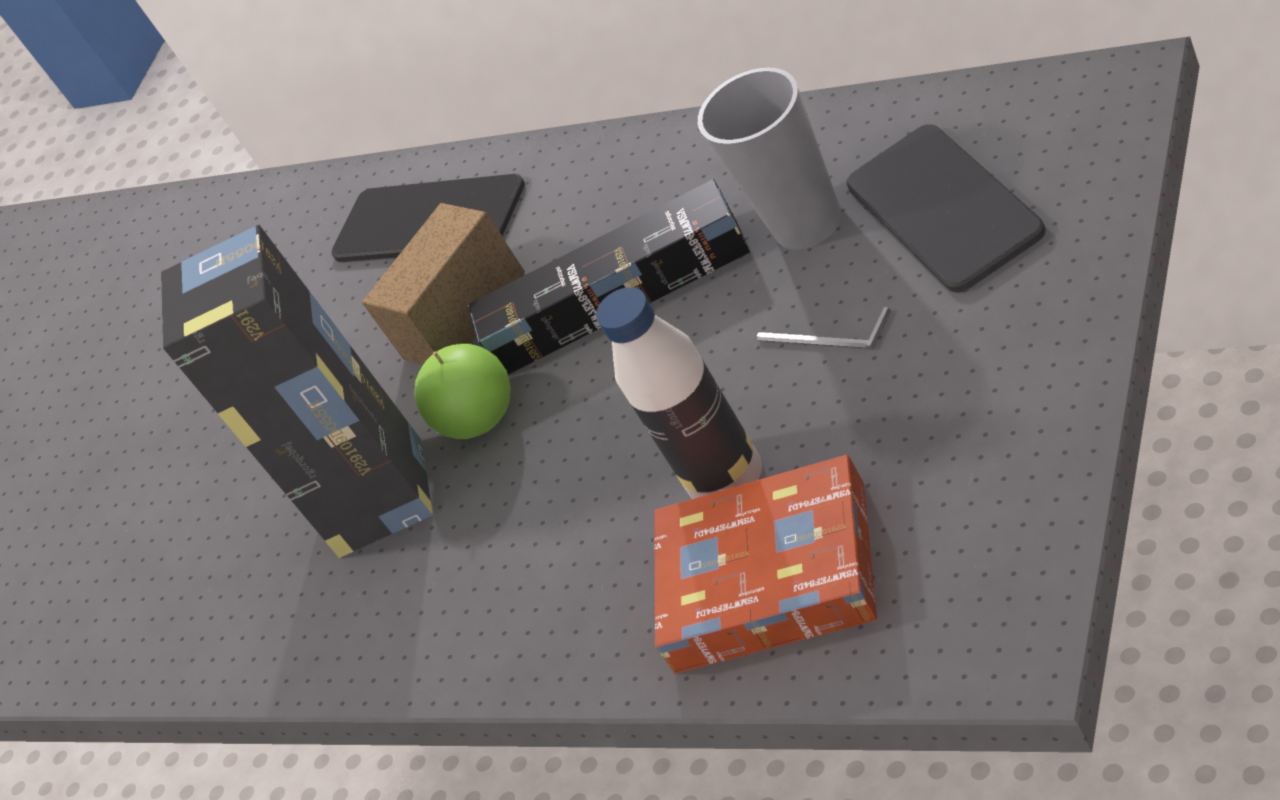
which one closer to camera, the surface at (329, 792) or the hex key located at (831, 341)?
hex key located at (831, 341)

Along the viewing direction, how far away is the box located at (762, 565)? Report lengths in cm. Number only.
123

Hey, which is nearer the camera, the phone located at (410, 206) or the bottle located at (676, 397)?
bottle

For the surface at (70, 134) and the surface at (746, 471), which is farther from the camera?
surface at (70, 134)

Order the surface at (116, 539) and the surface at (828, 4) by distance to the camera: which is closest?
surface at (116, 539)

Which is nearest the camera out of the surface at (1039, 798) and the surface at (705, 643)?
surface at (705, 643)

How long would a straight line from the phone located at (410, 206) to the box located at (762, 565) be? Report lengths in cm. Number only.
52

